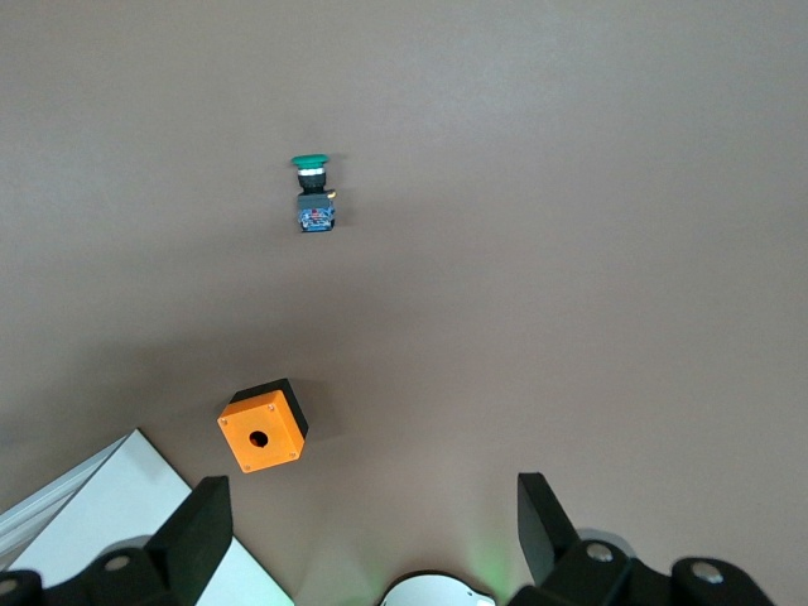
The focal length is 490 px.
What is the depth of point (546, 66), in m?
0.494
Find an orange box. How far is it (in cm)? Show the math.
Position in the image: (261, 423)
Edge pixels: (247, 389), (281, 464)
Apparent span = sqrt((281 - 247)^2 + (464 - 389)^2) = 82 px
Real span ≈ 10.0 cm
Depth = focal length * real span / apparent span = 490 * 10.0 / 82 = 59.8 cm
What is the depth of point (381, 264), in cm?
56.0
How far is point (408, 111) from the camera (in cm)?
50.8
